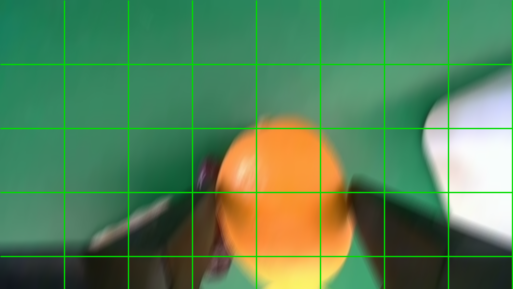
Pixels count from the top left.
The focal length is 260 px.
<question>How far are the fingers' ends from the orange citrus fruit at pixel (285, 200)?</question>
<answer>16 mm</answer>
